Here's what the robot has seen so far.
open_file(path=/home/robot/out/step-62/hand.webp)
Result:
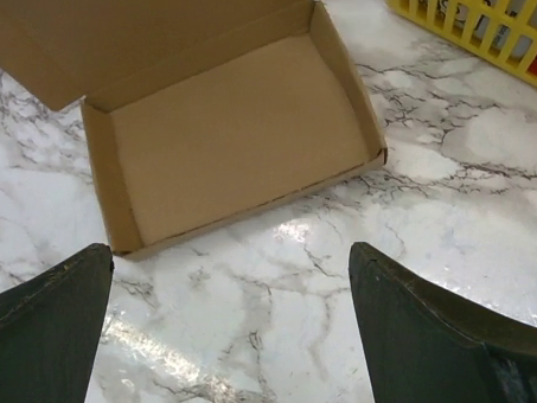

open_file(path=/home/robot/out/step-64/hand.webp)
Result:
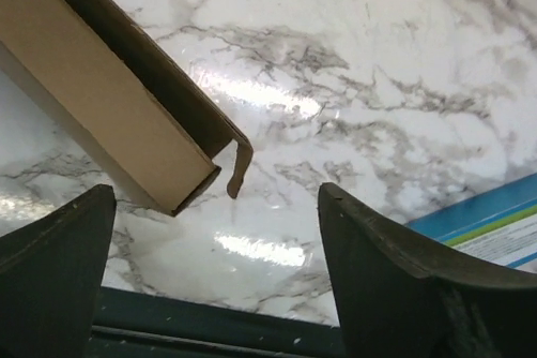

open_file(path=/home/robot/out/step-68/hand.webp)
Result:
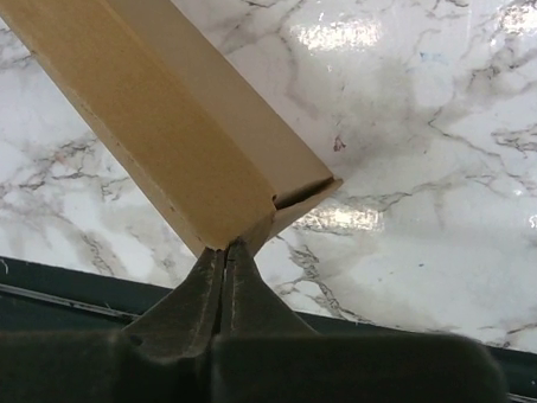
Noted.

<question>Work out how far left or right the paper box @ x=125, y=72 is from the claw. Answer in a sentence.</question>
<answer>It comes to 3.7cm left.</answer>
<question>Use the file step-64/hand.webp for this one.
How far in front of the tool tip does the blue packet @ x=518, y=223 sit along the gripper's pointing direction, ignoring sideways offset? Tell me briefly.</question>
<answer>7.9cm forward.</answer>
